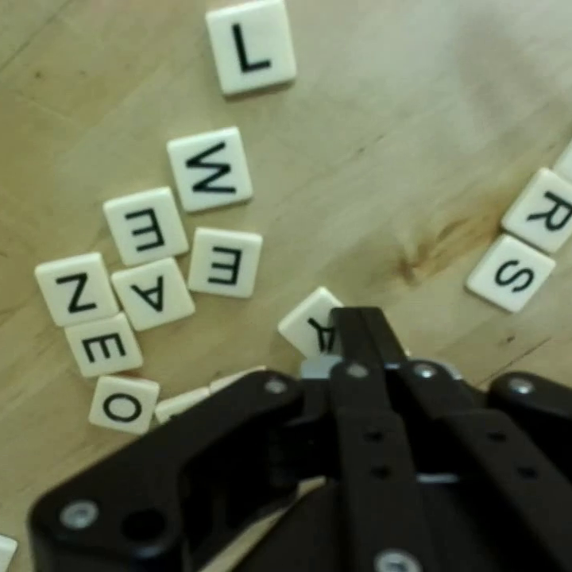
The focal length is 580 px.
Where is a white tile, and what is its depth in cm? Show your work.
Pixel: (249, 26)
Opposite edges: (214, 54), (290, 36)
Apparent size = √((290 - 214)² + (54 - 36)²) = 78 px
True size ≈ 1.9 cm
Depth = focal length × true size / apparent size = 580 × 1.9 / 78 = 14.1 cm
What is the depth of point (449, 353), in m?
0.18
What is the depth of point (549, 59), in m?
0.15
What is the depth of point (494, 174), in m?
0.16
